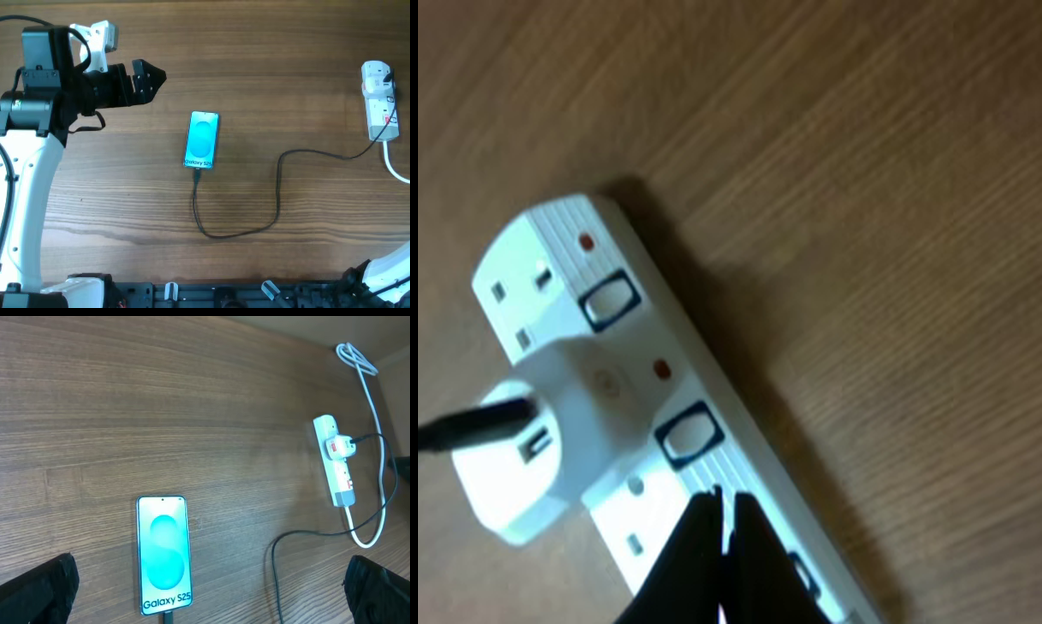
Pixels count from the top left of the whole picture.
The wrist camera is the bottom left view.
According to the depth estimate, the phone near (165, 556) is 14.2 inches from the camera.
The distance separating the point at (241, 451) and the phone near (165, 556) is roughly 8.7 inches.
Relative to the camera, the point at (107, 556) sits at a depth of 13.1 inches.
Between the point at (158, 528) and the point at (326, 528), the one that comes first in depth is the point at (158, 528).
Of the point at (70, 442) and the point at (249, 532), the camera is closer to the point at (70, 442).
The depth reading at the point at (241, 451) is 19.0 inches.
